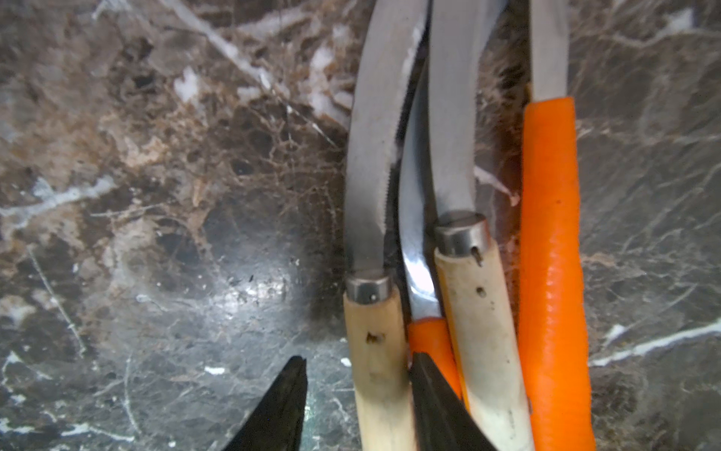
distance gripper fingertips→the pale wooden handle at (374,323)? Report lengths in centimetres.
2.3

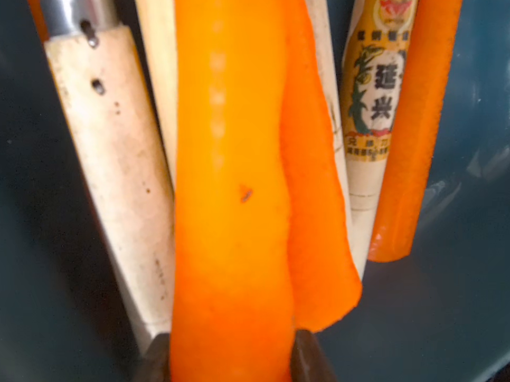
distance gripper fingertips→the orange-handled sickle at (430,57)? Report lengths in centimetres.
12.6

